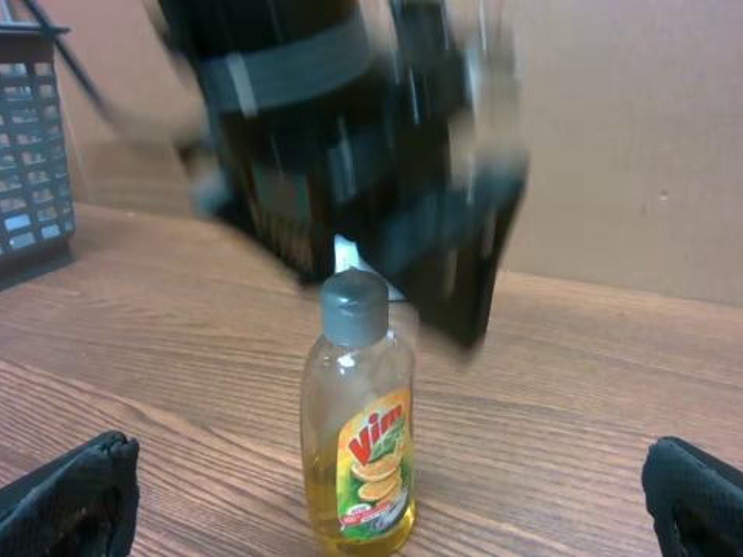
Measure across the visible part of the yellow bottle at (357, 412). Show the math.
Physical size ≈ 5.3 cm
Endpoints: (301, 412), (410, 412)
Size in pixels = 410 - 301 = 109 px
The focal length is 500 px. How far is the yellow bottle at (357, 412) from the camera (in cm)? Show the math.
Depth = focal length × physical size / size in pixels = 500 × 5.3 / 109 = 24.3 cm
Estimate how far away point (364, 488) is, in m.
0.248
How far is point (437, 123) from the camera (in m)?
0.157
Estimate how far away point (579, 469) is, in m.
0.339
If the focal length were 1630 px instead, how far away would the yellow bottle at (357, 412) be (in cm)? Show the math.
Depth = focal length × physical size / size in pixels = 1630 × 5.3 / 109 = 79.3 cm
